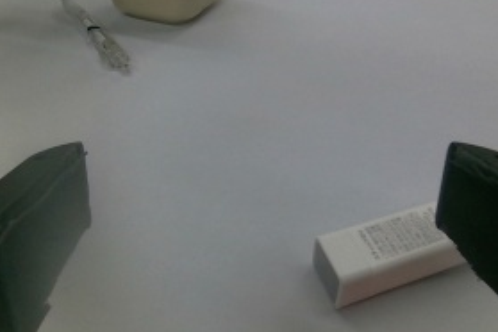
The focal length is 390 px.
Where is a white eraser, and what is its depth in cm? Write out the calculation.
Pixel: (373, 256)
Edges: (373, 222), (397, 286)
Apparent size = sqrt((397 - 373)^2 + (286 - 222)^2) = 68 px
True size: about 2.3 cm
Distance = focal length * true size / apparent size = 390 * 2.3 / 68 = 13.2 cm
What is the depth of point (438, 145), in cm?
19.9
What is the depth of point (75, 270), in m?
0.151
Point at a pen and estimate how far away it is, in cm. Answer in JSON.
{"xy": [109, 47], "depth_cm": 27.3}
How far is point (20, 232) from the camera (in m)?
0.064
